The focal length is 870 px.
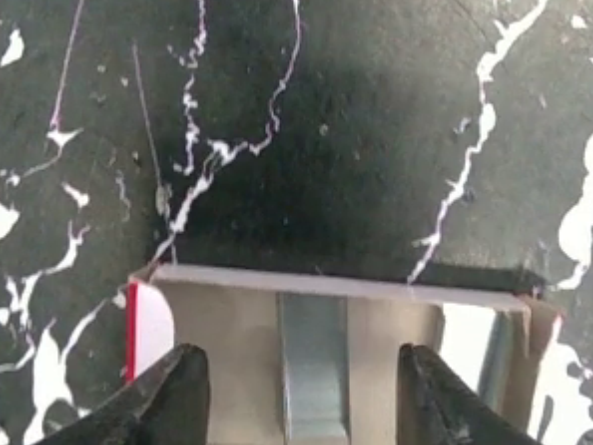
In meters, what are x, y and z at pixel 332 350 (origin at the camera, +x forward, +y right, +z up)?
(0.160, 0.007, -0.024)

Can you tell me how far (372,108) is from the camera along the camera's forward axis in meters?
0.150

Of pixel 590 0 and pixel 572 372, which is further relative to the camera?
pixel 572 372

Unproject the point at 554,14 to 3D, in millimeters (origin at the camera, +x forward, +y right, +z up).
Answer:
(144, 43, 35)

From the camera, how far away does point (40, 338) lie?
0.164 metres

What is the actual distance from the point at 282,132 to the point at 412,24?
0.093ft

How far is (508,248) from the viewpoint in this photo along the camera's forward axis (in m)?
0.157

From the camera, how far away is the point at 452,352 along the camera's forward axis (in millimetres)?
161

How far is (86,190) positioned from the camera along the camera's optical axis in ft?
0.509

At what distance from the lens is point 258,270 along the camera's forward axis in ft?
0.523

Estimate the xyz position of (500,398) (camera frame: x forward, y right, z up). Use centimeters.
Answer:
(16.4, 4.0, -3.4)

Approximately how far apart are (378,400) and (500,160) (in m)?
0.051

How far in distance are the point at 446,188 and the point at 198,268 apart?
47mm

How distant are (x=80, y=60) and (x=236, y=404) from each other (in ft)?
0.224

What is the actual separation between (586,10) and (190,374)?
8.8 centimetres

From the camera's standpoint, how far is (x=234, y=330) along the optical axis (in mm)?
160

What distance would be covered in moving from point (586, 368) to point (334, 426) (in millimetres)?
50

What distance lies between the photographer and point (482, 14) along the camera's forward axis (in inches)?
5.69

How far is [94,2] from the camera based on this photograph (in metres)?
0.145
